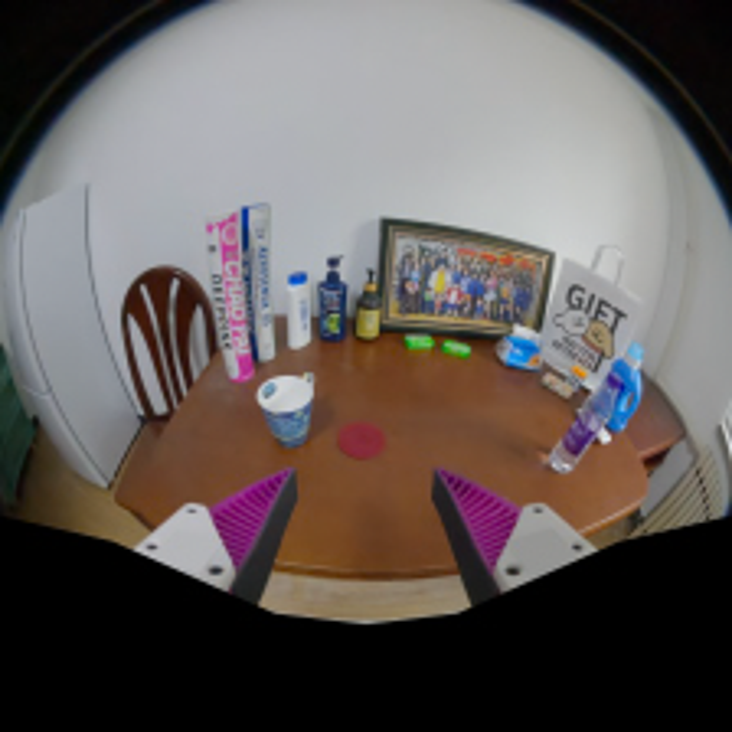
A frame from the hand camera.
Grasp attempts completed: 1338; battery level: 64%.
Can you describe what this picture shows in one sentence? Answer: A gripper with two purple-lined jaws faces a brown wooden table holding a patterned cup, a round red mat, several bottles, a framed group photo and a gift bag, with a white wall behind.
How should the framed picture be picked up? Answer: Hold the frame's edges, avoiding the picture surface.
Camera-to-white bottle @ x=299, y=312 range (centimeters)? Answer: Close to 71.3 cm.
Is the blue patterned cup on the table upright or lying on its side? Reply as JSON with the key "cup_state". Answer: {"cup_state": "upright"}
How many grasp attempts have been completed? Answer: 1338 grasp attempts have been completed.
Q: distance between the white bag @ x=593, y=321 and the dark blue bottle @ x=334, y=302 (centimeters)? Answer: Close to 76.1 cm.
